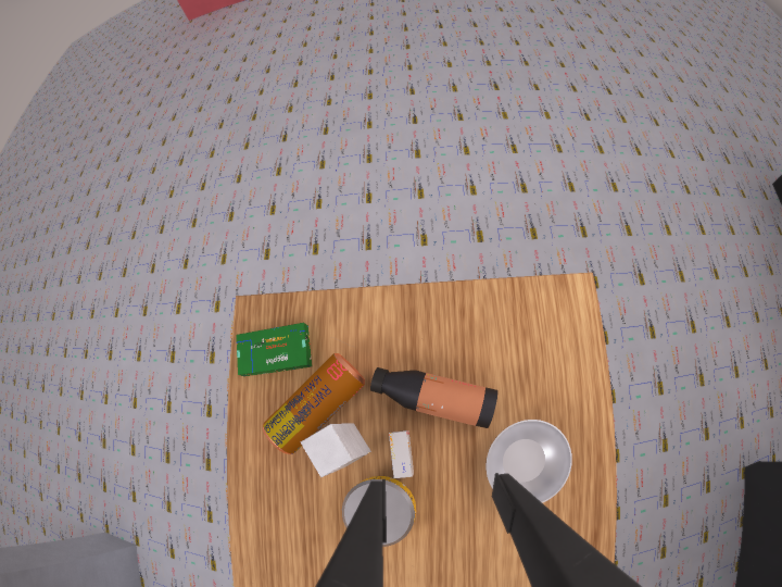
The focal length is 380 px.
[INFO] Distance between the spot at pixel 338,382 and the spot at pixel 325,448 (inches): 3
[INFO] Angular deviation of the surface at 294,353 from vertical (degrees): 90
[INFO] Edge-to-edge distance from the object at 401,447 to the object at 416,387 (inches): 1
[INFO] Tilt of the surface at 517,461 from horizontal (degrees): 0
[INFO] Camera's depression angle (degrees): 69
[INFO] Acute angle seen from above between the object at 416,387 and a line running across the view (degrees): 16
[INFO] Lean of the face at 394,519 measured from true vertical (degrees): 90
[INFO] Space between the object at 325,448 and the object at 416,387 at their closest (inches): 2
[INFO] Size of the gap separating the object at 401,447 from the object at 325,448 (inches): 1
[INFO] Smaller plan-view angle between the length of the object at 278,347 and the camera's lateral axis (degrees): 9
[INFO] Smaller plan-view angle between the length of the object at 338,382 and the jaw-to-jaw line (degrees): 44
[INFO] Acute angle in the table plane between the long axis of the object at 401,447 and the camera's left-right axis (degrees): 84
